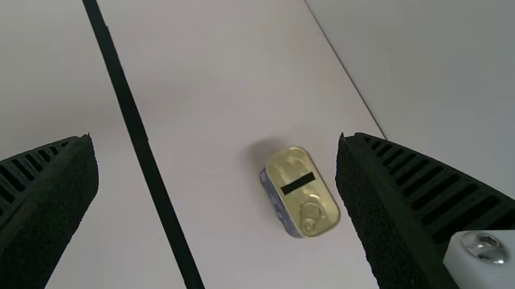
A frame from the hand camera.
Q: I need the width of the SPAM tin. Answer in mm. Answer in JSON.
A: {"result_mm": 65}
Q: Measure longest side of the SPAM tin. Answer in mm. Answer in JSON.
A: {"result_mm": 101}
